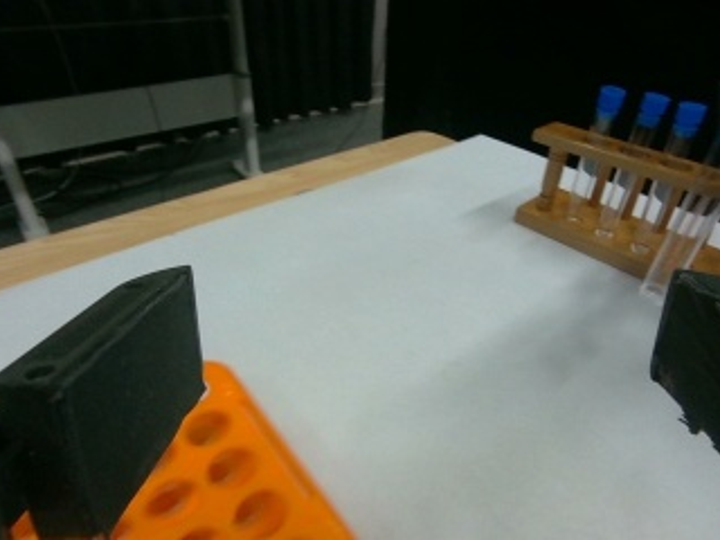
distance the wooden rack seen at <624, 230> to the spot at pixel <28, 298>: 454 millimetres
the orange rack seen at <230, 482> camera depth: 182 millimetres
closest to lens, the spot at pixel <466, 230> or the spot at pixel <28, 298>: The spot at pixel <28, 298>
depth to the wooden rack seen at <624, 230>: 400 millimetres
